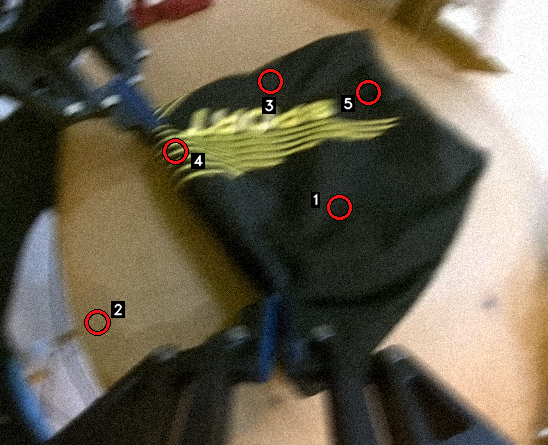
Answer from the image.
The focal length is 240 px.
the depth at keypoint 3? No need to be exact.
18 cm
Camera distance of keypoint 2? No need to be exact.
13 cm
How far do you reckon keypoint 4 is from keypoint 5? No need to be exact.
17 cm
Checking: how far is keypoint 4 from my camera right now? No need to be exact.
13 cm
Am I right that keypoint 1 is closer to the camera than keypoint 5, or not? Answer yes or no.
yes
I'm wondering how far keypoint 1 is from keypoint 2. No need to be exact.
19 cm
